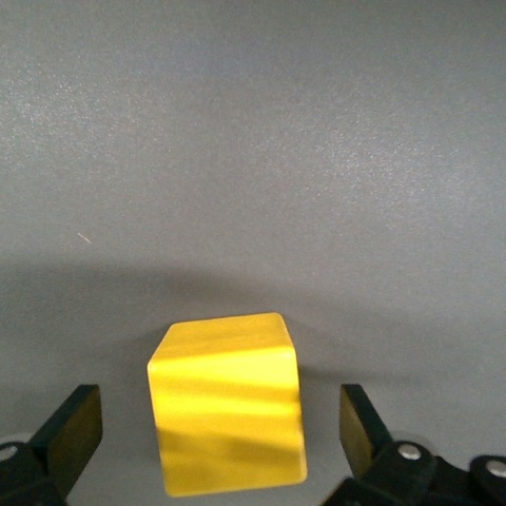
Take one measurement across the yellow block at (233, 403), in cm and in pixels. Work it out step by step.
True size ≈ 4.8 cm
Endpoints: (154, 412), (299, 396)
Apparent size = √((299 - 154)² + (412 - 396)²) = 146 px
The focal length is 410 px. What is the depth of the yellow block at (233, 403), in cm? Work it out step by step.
Distance = focal length × true size / apparent size = 410 × 4.8 / 146 = 13.5 cm
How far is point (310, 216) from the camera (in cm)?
18.0
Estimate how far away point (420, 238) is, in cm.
18.2
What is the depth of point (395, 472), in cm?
9.7
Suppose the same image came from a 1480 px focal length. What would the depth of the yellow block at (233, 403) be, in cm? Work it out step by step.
Distance = focal length × true size / apparent size = 1480 × 4.8 / 146 = 48.7 cm
